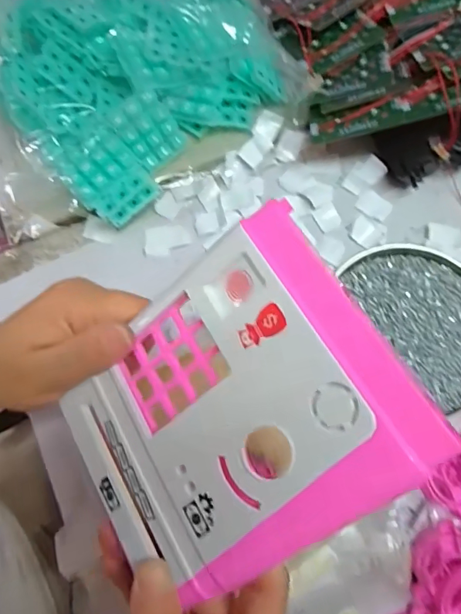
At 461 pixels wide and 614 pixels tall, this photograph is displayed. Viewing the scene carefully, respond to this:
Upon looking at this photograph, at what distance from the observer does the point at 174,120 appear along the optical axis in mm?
398

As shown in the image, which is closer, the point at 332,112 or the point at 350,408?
the point at 350,408

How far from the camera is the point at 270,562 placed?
191 millimetres

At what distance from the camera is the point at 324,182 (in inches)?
16.05

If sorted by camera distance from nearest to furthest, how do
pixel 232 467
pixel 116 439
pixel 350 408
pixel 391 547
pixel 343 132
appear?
pixel 350 408
pixel 232 467
pixel 116 439
pixel 391 547
pixel 343 132

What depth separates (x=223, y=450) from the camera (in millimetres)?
195

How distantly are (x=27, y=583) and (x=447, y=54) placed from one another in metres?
0.52

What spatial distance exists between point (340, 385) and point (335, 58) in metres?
0.33

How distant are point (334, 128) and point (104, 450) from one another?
30.3 cm

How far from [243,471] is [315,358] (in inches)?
2.26

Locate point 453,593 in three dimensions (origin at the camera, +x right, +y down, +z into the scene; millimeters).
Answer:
(143, 185, 285)

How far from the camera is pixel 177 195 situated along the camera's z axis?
1.325 feet

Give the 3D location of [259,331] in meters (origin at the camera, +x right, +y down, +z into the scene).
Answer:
(0.013, 0.011, 0.192)

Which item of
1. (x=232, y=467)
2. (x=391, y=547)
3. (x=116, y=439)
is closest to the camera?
(x=232, y=467)

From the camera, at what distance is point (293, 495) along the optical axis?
17.9 cm

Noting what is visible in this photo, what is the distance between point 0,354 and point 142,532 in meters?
0.12

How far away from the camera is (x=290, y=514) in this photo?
182 mm

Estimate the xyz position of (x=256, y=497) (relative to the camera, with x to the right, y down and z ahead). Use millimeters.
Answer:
(11, 79, 185)

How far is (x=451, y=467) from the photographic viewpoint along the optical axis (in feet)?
1.04

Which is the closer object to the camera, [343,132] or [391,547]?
[391,547]

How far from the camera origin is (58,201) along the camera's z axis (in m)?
0.40

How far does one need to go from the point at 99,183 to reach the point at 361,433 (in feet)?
0.97

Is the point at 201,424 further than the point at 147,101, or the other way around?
the point at 147,101
